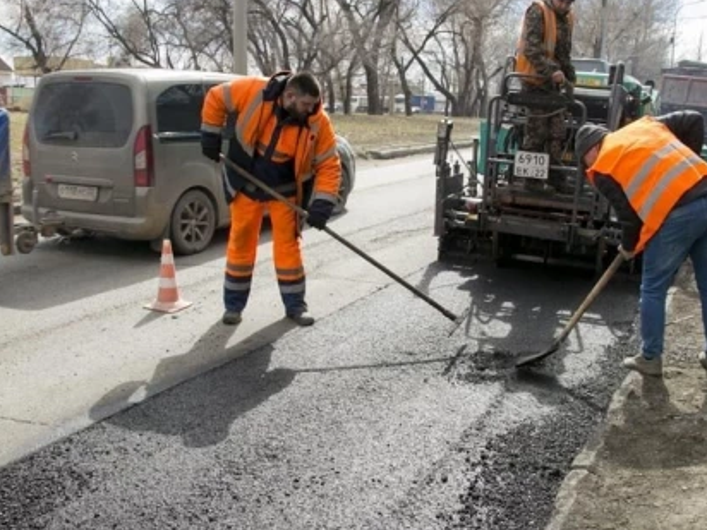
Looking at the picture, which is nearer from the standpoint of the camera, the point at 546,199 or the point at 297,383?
the point at 297,383

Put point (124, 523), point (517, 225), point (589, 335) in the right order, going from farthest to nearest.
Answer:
point (517, 225), point (589, 335), point (124, 523)

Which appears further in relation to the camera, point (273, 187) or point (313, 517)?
point (273, 187)

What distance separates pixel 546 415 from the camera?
4444 millimetres

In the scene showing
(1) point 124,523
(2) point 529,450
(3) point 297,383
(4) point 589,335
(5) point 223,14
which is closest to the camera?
(1) point 124,523

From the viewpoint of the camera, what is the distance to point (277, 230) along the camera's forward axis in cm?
607

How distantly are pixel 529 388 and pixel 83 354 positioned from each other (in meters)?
2.71

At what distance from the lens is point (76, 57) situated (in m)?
51.4

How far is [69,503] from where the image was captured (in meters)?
3.42

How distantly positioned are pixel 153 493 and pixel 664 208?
9.87 ft

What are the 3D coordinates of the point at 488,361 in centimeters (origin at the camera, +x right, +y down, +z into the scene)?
(84, 60, 530)

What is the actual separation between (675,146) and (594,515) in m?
2.30

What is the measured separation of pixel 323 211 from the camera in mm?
5861

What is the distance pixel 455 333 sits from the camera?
19.3ft

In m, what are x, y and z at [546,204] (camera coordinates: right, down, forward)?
(1.63, -0.51, 7.18)

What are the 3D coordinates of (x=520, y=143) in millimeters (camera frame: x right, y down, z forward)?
(1478, -1074, 7527)

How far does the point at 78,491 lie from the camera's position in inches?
138

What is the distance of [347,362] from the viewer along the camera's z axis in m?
5.21

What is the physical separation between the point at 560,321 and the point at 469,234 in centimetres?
182

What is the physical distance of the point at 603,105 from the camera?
8326 mm

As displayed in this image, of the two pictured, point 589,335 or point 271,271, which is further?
point 271,271

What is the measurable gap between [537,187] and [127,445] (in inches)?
179

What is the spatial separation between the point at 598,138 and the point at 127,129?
435 cm
